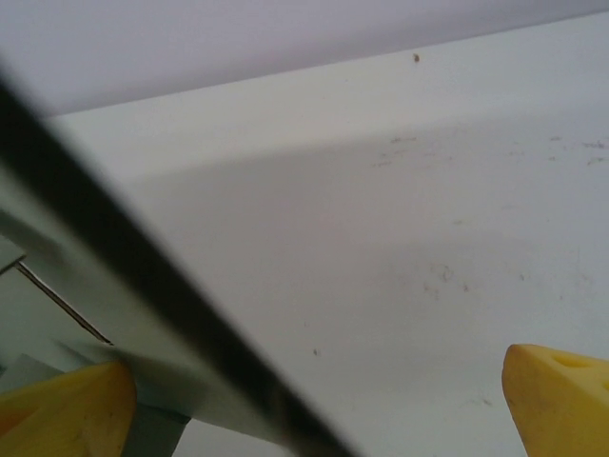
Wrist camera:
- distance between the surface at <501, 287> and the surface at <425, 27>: 30.6 centimeters
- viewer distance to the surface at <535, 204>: 26.2 centimeters
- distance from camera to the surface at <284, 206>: 31.7 centimeters
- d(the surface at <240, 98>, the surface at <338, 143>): 14.9 centimeters
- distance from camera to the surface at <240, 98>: 42.5 centimeters
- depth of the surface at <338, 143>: 34.5 centimeters
